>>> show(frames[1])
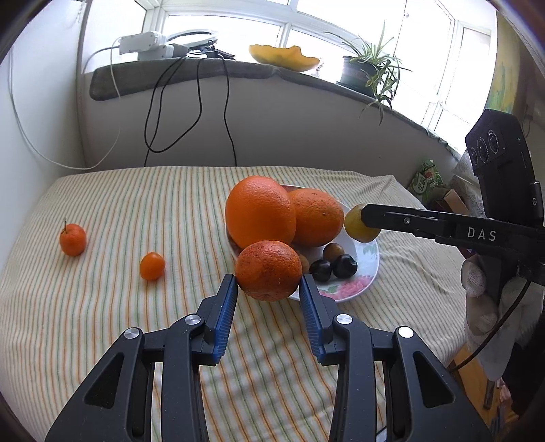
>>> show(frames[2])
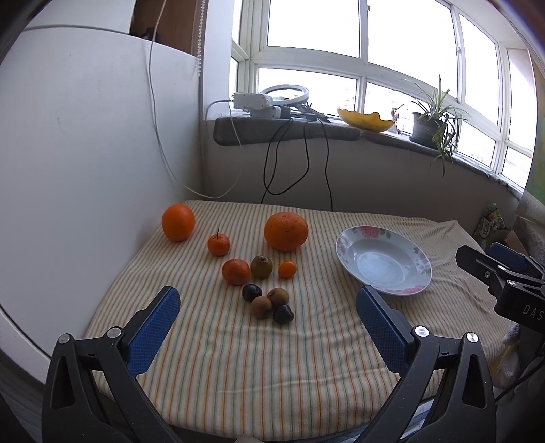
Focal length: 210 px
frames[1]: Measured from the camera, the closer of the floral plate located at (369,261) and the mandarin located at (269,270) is the mandarin.
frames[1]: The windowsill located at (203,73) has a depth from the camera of 33.2 cm.
